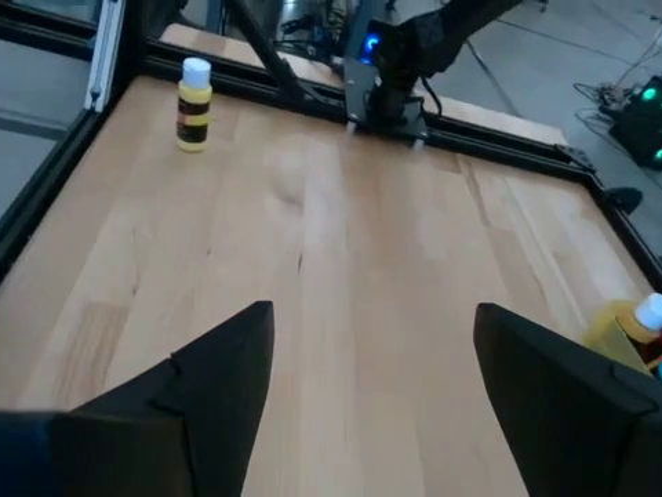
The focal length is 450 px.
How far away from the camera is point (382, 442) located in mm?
341

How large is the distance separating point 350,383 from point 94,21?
22.99 inches

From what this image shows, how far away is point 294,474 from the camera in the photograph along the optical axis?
12.14 inches

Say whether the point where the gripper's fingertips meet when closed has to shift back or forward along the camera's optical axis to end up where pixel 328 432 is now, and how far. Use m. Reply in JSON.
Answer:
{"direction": "forward", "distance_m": 0.226}

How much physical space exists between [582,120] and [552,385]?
396.1cm

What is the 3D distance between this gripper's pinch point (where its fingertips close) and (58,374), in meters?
0.292

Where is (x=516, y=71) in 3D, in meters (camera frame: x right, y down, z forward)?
(1.581, -1.509, 3.763)

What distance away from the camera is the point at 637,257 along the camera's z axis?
62.3 cm

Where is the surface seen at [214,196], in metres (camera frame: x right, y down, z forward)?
(-0.123, -0.055, 0.477)

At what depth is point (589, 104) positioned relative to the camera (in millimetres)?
3719

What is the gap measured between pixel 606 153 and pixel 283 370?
344.2 cm

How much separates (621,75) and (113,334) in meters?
5.508

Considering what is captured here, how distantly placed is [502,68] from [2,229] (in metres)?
4.064

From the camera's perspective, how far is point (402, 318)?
433 millimetres

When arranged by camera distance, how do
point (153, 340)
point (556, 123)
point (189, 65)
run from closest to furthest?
point (153, 340)
point (189, 65)
point (556, 123)

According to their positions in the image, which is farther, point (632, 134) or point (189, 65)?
point (632, 134)

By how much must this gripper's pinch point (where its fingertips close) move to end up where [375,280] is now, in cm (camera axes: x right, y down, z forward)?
(3.4, 1.5, 34.8)

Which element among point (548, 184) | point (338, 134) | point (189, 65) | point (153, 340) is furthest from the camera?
point (548, 184)

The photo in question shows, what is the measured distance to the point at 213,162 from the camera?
0.518 meters

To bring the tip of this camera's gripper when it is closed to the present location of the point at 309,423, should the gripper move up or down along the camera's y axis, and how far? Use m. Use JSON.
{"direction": "down", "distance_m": 0.113}

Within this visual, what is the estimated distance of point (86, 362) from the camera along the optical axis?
0.322 m

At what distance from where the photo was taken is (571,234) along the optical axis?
2.057 ft

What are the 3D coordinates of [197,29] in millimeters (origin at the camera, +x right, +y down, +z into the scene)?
(-222, -366, 747)

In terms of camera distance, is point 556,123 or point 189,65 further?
point 556,123

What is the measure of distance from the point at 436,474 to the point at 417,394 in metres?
0.064

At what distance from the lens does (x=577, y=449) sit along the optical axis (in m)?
0.069

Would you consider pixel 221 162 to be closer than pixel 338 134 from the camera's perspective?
Yes
